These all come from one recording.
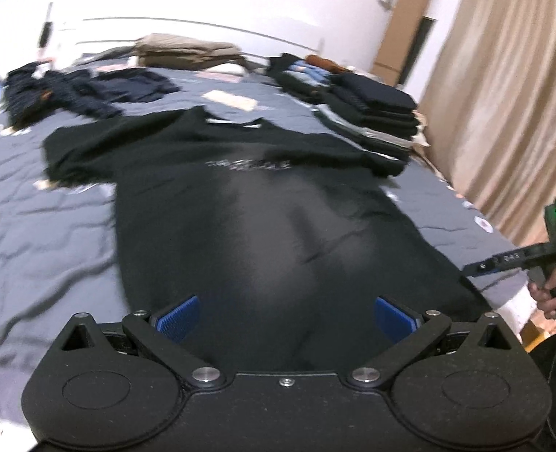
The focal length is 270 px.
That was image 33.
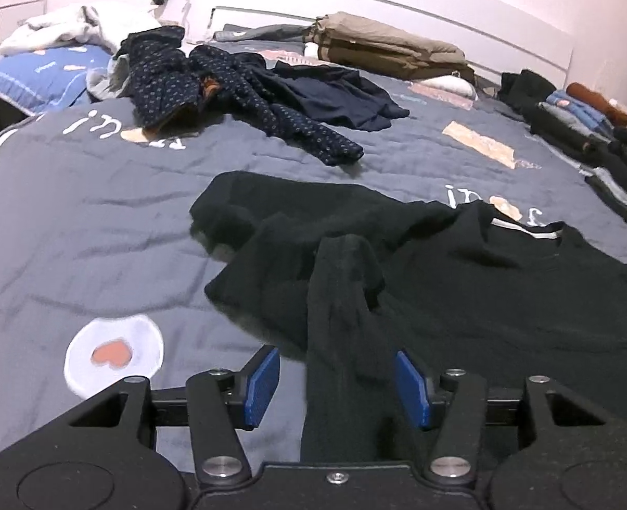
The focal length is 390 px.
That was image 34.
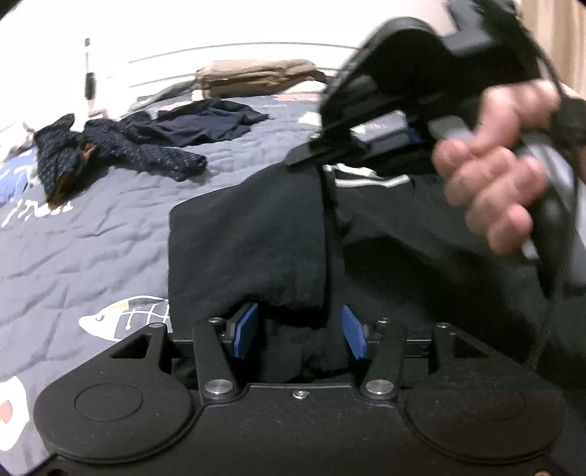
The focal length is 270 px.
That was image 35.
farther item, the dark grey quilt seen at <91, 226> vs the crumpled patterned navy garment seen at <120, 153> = crumpled patterned navy garment
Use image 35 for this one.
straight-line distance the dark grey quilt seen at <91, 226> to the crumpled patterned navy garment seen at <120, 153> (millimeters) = 208
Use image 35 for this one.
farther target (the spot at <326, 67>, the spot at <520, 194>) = spot at <326, 67>
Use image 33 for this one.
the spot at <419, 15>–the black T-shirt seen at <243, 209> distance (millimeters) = 2218
